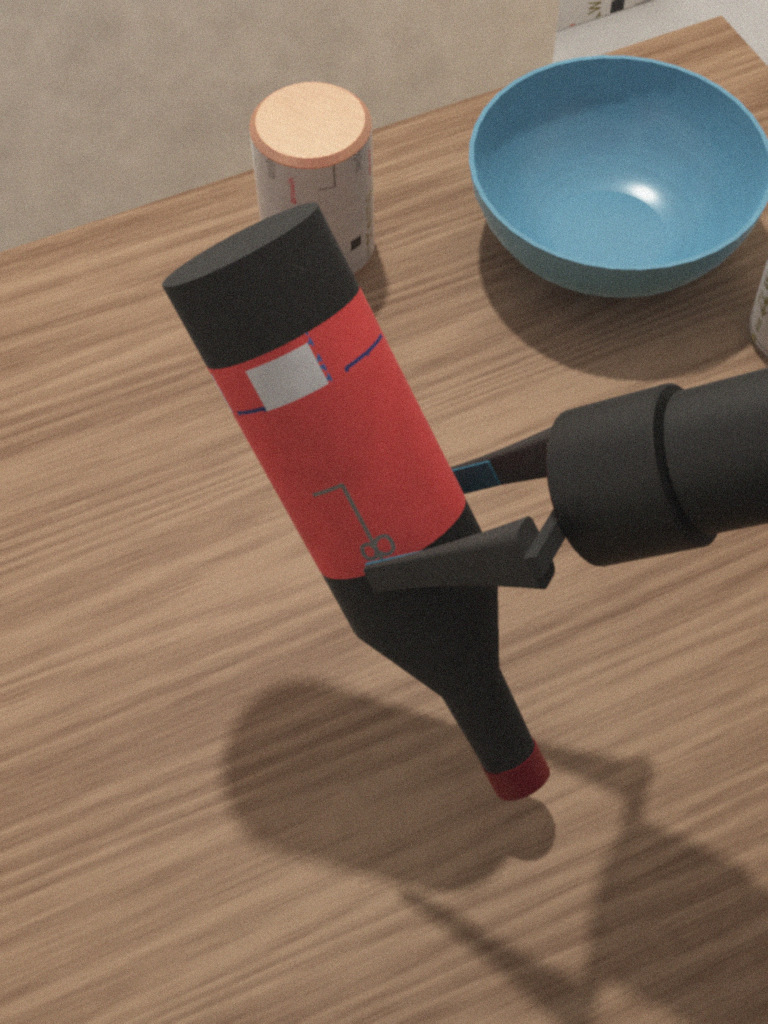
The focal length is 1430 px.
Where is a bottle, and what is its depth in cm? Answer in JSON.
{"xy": [353, 463], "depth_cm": 61.6}
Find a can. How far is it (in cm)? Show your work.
Location: (318, 161)
Endpoints: (255, 180), (372, 177)
Apparent size = √((372 - 255)² + (180 - 177)²) = 117 px
Actual size ≈ 7.2 cm
Depth = focal length · actual size / apparent size = 1430 · 7.2 / 117 = 88.0 cm
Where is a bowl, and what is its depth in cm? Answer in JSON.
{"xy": [618, 173], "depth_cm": 97.8}
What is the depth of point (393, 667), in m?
0.786
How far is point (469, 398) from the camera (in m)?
0.885
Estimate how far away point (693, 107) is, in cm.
95.0
